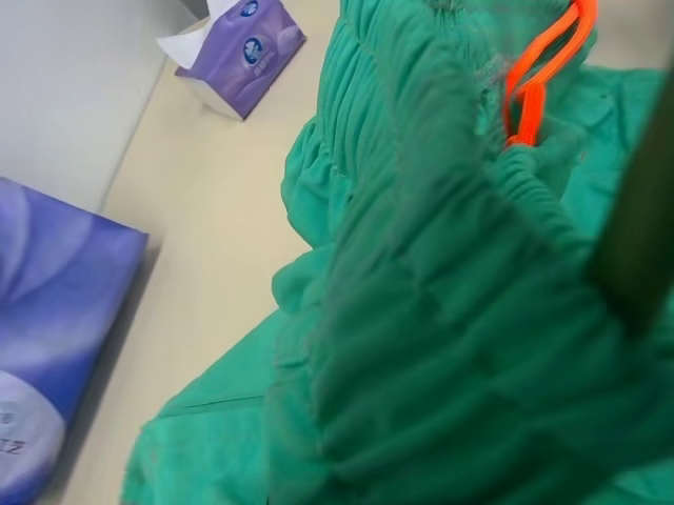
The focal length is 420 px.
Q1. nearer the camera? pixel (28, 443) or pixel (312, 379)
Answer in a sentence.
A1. Checking pixel (28, 443) against pixel (312, 379), the one with less depth is pixel (312, 379).

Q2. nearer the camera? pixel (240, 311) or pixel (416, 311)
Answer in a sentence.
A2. Checking pixel (240, 311) against pixel (416, 311), the one with less depth is pixel (416, 311).

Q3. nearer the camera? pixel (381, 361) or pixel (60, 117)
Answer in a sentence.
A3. Checking pixel (381, 361) against pixel (60, 117), the one with less depth is pixel (381, 361).

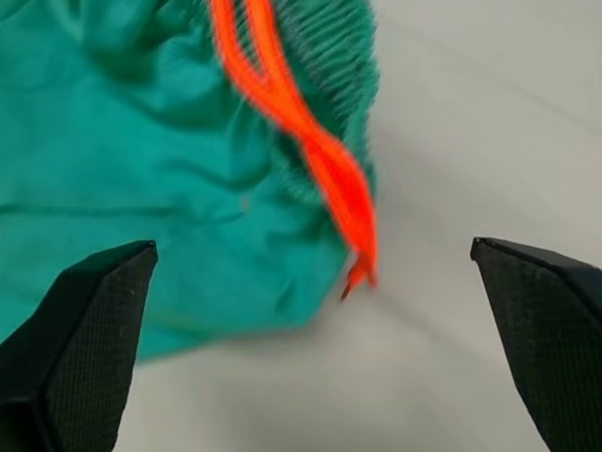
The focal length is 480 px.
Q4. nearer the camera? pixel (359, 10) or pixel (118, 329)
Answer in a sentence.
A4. Checking pixel (359, 10) against pixel (118, 329), the one with less depth is pixel (118, 329).

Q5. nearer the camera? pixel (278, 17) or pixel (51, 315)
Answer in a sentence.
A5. Checking pixel (278, 17) against pixel (51, 315), the one with less depth is pixel (51, 315).

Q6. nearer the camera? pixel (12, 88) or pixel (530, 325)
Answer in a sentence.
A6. Checking pixel (12, 88) against pixel (530, 325), the one with less depth is pixel (530, 325).

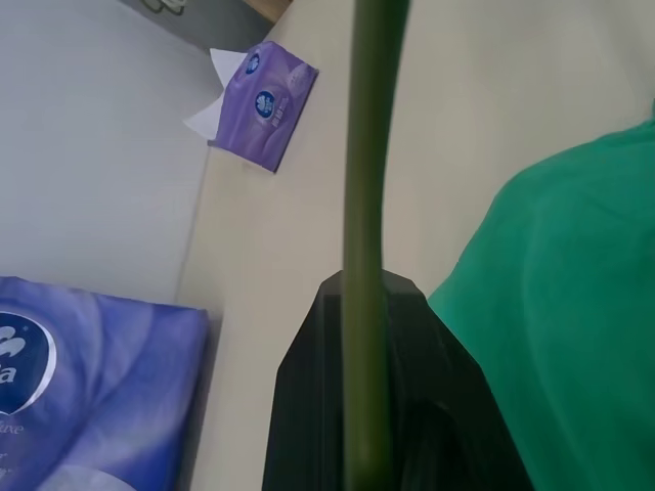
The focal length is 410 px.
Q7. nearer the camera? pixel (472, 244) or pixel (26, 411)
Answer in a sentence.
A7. Checking pixel (472, 244) against pixel (26, 411), the one with less depth is pixel (472, 244).

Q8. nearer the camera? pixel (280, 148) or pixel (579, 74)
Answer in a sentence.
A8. Checking pixel (280, 148) against pixel (579, 74), the one with less depth is pixel (579, 74).

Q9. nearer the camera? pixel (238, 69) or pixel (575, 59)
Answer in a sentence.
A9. Checking pixel (238, 69) against pixel (575, 59), the one with less depth is pixel (575, 59).

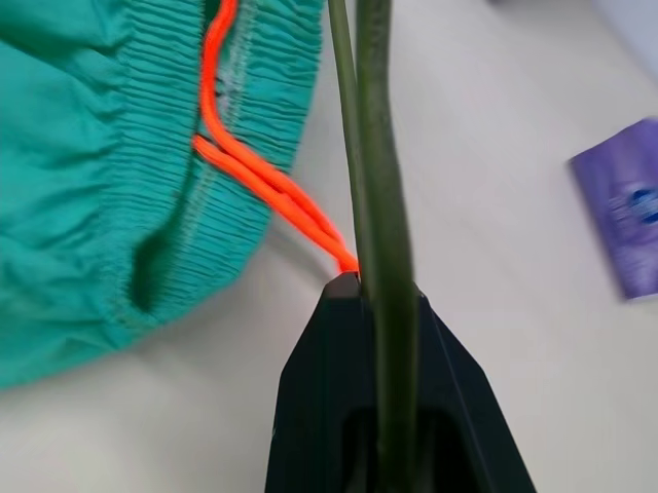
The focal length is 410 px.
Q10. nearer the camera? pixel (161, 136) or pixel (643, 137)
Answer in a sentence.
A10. Checking pixel (161, 136) against pixel (643, 137), the one with less depth is pixel (161, 136).

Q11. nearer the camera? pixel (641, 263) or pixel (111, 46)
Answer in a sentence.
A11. Checking pixel (641, 263) against pixel (111, 46), the one with less depth is pixel (111, 46).

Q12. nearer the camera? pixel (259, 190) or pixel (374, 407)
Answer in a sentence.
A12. Checking pixel (259, 190) against pixel (374, 407), the one with less depth is pixel (374, 407).

